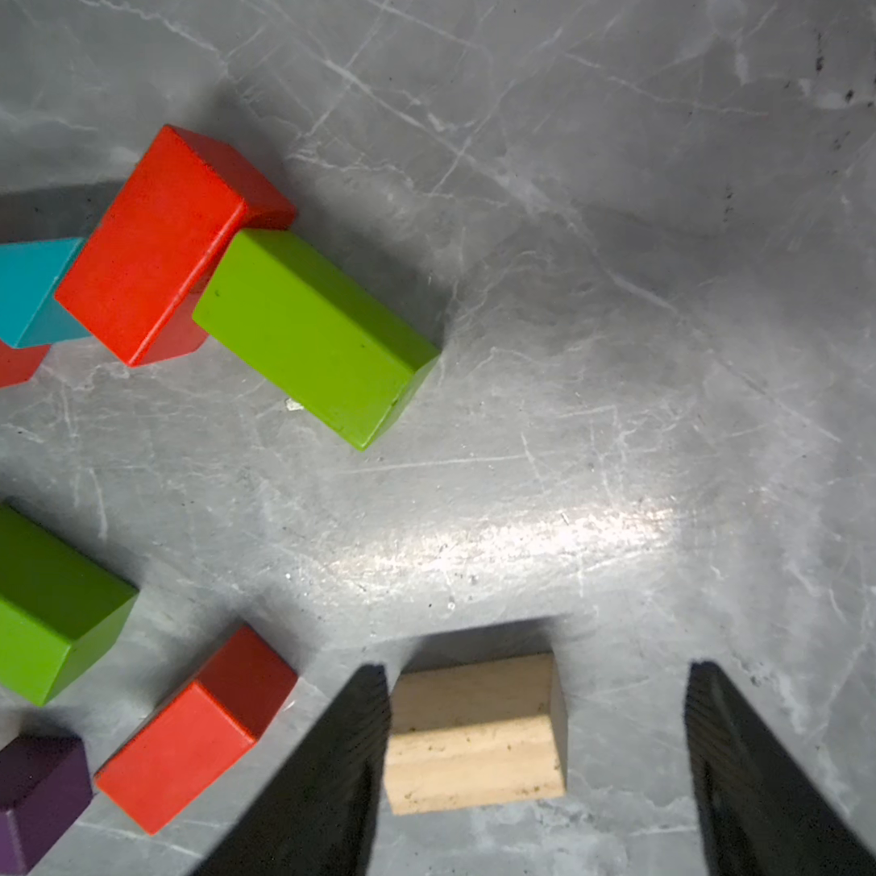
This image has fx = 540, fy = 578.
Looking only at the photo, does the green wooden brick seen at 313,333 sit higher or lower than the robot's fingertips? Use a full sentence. In the photo, the green wooden brick seen at 313,333 appears higher than the robot's fingertips.
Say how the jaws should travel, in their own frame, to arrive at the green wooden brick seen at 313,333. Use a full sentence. Travel 2.2 inches to the left, 1.3 inches up and 3.1 inches forward.
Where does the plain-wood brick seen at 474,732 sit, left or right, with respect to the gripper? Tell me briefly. The answer is left.
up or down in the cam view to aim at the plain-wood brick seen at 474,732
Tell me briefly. Down in the wrist-cam view.
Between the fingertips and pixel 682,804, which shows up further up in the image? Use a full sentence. In the image, the fingertips appear further up.
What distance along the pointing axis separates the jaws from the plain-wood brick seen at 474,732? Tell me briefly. 1.9 inches forward.
